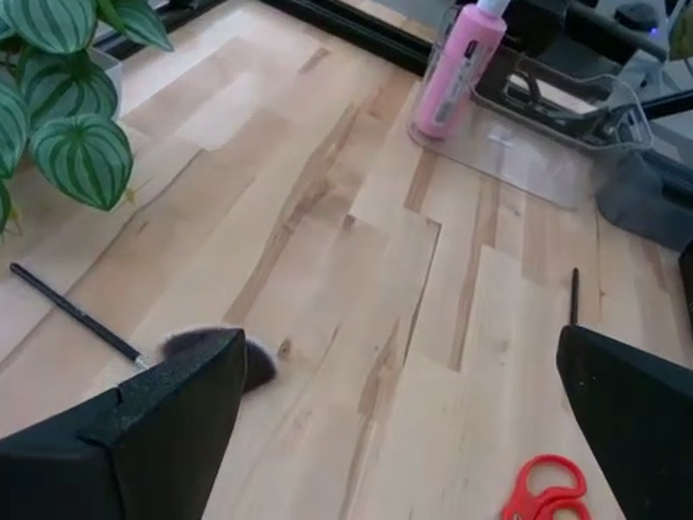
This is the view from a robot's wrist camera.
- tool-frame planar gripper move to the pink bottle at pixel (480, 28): 4.2 inches right, 4.6 inches up.
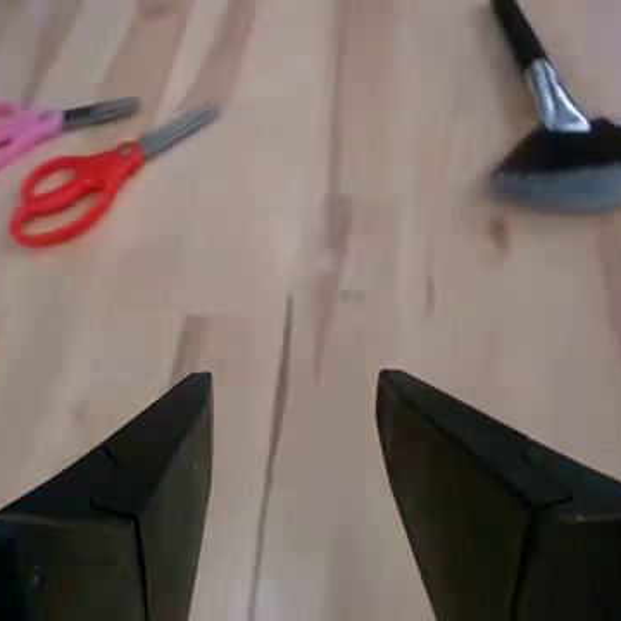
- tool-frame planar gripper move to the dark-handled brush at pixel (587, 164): 4.7 inches right, 1.2 inches up.
